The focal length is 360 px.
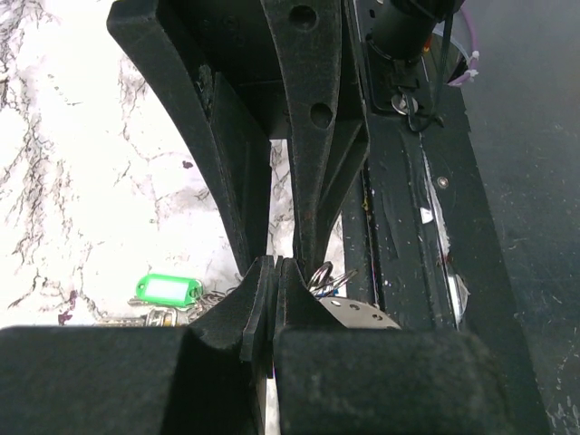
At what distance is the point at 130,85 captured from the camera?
34.0 cm

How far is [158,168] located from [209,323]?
0.850 feet

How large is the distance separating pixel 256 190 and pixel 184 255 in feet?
0.440

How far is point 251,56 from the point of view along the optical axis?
5.37 inches

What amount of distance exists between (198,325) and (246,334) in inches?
0.51

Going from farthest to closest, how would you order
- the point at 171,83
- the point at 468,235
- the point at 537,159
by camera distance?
the point at 537,159 > the point at 468,235 > the point at 171,83

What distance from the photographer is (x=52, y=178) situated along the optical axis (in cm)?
28.8

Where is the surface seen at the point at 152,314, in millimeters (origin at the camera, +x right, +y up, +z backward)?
(-103, -68, -259)

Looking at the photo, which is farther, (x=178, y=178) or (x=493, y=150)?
(x=493, y=150)

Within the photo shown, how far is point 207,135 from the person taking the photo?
0.140 metres

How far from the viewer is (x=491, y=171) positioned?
37.2 centimetres

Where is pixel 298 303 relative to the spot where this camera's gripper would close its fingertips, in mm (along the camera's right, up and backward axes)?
(8, -3, 54)

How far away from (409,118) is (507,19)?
0.909 feet

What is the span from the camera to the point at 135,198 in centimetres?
29.4

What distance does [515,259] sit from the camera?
13.04 inches

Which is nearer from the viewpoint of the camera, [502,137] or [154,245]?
[154,245]

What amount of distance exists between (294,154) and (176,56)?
0.173ft

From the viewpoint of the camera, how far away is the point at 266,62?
0.455ft

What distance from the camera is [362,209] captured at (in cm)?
33.4

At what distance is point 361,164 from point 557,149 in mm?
355

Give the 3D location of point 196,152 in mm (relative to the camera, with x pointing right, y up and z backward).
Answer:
(-40, 28, -146)

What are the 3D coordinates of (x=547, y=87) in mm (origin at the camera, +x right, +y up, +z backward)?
(324, 171, -446)

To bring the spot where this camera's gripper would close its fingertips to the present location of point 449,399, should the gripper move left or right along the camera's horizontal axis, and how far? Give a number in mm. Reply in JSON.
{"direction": "right", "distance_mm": 20}

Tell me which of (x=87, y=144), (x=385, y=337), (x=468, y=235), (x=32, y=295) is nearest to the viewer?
(x=385, y=337)

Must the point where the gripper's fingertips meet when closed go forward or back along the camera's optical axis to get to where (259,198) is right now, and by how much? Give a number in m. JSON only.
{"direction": "forward", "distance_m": 0.028}

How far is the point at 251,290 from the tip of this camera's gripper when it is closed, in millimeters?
44

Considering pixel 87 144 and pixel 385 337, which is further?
pixel 87 144
